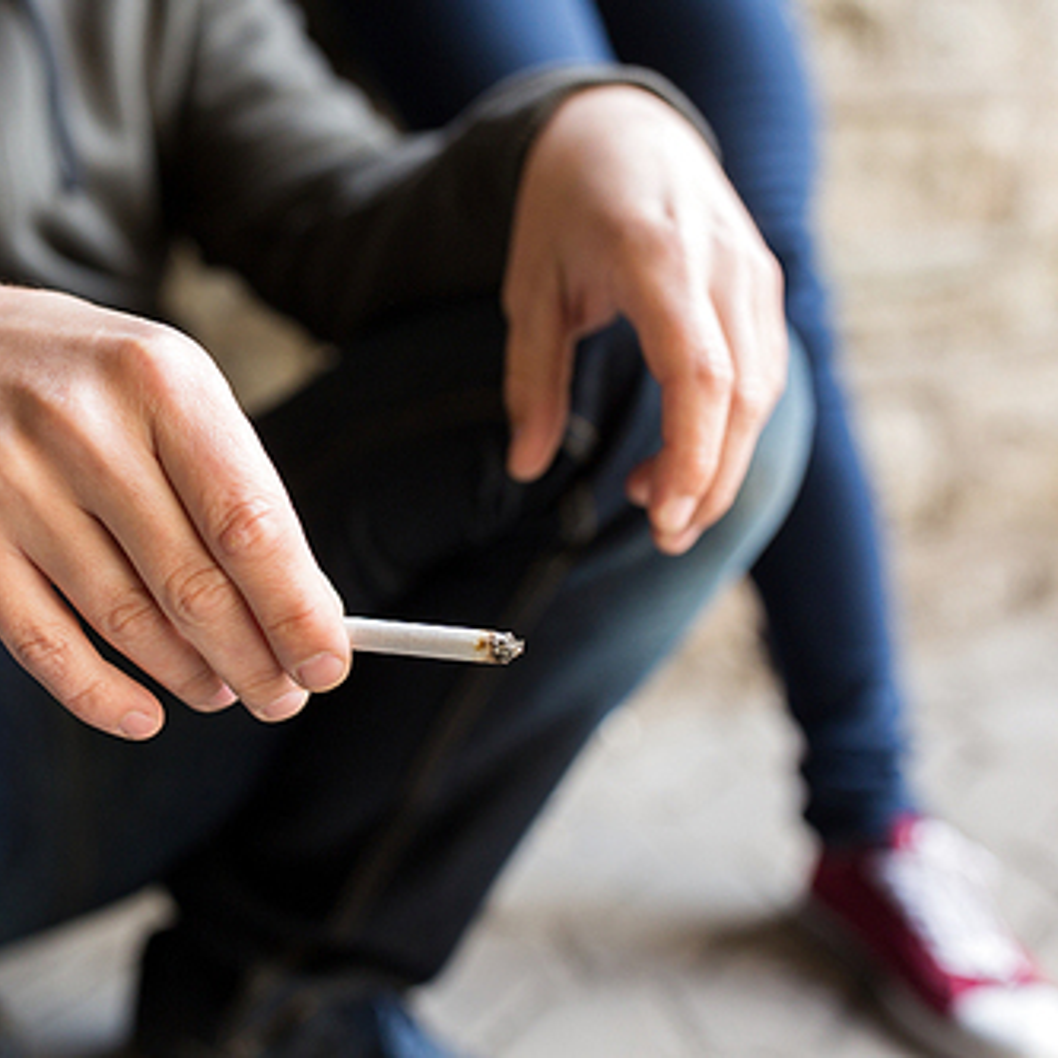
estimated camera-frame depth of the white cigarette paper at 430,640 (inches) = 17.9
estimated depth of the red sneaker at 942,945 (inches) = 34.3
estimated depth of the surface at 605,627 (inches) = 27.9
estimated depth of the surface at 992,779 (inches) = 44.0
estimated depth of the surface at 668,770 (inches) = 45.8
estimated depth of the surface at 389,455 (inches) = 27.6
